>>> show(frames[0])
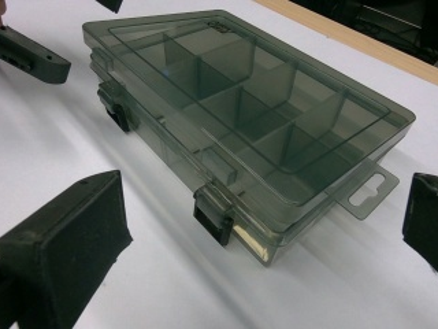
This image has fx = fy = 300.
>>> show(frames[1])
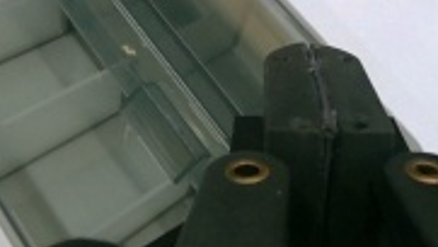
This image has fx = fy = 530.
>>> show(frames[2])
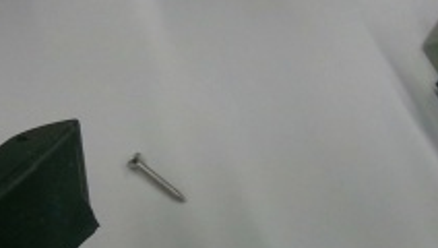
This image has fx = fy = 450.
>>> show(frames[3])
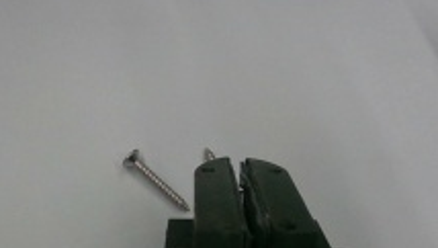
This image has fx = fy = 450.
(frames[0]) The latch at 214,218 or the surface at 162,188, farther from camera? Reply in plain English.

My answer is the surface at 162,188.

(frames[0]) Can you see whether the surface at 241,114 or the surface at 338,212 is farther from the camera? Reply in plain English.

I think the surface at 241,114.

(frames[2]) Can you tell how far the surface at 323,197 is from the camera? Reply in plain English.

17.1 cm or so.

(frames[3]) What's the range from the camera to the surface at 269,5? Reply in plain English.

It's roughly 17.7 cm from the lens.

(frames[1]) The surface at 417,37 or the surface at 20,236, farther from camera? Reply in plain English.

The more distant is the surface at 417,37.

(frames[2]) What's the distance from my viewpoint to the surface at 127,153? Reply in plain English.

I'd estimate 17.5 cm.

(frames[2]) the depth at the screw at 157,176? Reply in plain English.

About 17.0 cm.

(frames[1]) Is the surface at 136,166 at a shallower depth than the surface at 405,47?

Yes.

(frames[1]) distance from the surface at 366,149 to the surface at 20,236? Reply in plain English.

15.0 cm

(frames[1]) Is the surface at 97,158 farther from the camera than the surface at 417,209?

Yes.

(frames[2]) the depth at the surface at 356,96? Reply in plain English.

Its depth is about 19.4 cm.

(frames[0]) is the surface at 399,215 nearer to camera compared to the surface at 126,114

Yes.

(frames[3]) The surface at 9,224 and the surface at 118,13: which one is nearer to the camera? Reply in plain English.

The surface at 9,224.

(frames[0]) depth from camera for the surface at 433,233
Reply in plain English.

7.7 cm.

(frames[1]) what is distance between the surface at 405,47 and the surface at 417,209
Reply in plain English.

Somewhere around 25.2 cm.

